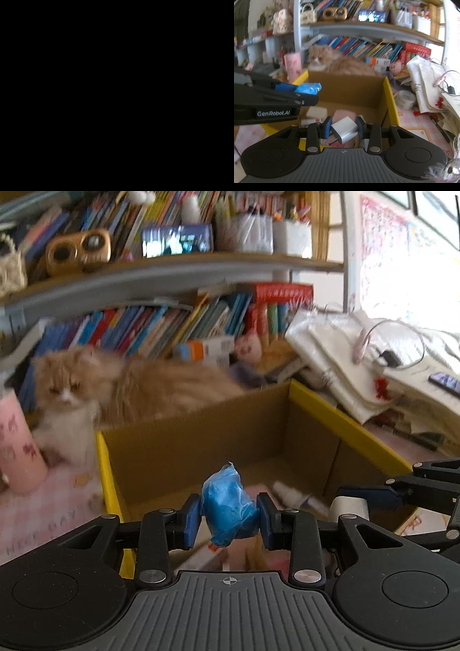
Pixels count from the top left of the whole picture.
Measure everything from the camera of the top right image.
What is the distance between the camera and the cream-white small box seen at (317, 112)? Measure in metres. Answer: 0.282
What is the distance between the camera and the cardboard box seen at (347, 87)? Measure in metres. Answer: 0.311
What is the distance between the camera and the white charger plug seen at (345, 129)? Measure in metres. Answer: 0.114
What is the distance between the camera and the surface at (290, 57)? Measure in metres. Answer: 0.437
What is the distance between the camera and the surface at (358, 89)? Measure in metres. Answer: 0.307
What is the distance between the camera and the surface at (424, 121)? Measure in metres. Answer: 0.289
